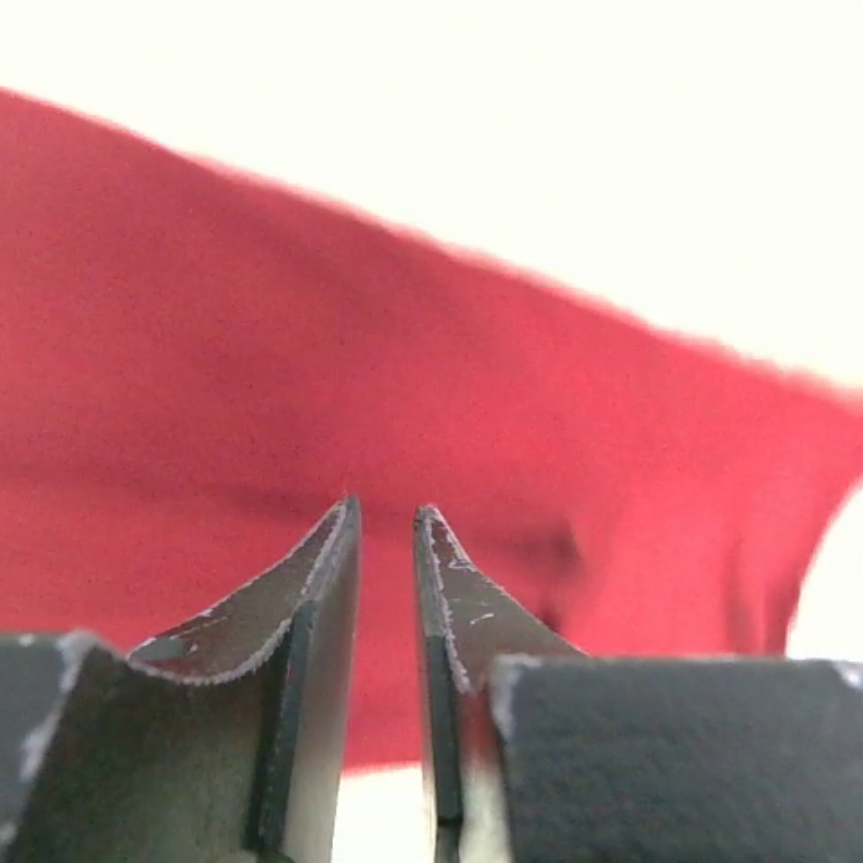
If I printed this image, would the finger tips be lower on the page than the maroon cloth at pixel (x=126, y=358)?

yes

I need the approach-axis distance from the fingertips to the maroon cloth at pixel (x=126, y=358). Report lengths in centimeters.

6.8 cm

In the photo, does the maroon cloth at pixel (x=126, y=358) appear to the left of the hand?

yes

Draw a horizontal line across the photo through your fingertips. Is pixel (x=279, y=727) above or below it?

below

